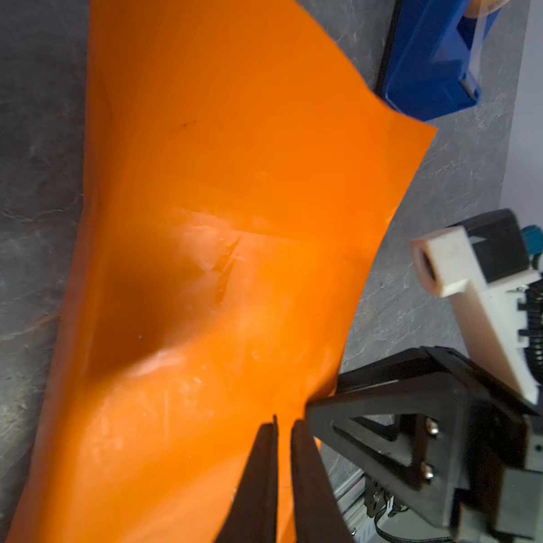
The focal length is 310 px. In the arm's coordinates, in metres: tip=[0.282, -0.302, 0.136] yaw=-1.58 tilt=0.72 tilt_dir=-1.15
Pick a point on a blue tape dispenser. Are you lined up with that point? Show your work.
Blue tape dispenser: at (430, 61)
Going straight down, the gripper lands at: (198, 370)
Gap right in the image: about 0.206 m
Gap up in the image: about 0.172 m
Image right, in the arm's axes = (cos(yaw), sin(yaw)) = (cos(-1.58), sin(-1.58)) = (-0.009, -1.000)
Image up, in the arm's axes = (-sin(yaw), cos(yaw)) = (1.000, -0.009)
Move = gap right * image right + gap up * image up = 0.206 * (-0.009, -1.000) + 0.172 * (1.000, -0.009) = (0.170, -0.208) m
New position = tip + move = (0.282, -0.302) + (0.170, -0.208) = (0.452, -0.510) m
Distance to move = sqrt(0.170^2 + (-0.208)^2) = 0.269 m
Lined up (within 0.02 m)? 0.269 >= 0.02, so no
